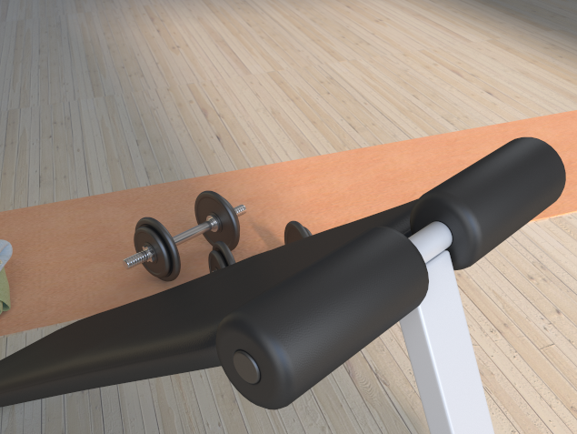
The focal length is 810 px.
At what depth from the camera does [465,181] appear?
2.50 ft

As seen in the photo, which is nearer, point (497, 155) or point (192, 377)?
point (497, 155)

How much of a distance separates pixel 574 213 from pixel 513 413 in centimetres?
90

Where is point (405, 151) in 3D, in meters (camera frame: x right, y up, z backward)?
(0.40, 0.22, -2.75)

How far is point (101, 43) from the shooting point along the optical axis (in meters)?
4.39

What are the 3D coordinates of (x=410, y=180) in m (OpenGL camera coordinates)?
(0.39, 0.12, -2.54)

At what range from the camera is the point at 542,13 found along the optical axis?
14.2 feet

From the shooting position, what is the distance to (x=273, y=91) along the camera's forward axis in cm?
345

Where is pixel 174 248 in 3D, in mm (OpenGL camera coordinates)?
(-279, -78, -2004)

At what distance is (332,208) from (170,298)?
4.24 feet

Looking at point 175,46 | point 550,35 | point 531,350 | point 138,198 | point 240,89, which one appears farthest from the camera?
point 175,46

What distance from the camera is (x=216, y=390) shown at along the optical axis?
170cm

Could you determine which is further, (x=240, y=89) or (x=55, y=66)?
(x=55, y=66)

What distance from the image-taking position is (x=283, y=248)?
107cm

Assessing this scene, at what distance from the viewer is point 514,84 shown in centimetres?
330

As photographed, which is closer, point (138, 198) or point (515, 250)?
point (515, 250)

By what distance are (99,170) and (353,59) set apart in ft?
4.85

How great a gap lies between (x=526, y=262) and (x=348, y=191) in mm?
659

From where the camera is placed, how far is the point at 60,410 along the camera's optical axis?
1.69 meters

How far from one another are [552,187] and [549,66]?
2.87m

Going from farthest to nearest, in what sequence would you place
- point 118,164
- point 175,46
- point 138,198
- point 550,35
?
point 175,46
point 550,35
point 118,164
point 138,198

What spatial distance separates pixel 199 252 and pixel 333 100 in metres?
1.27

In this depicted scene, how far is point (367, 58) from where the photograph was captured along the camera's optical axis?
12.4 ft
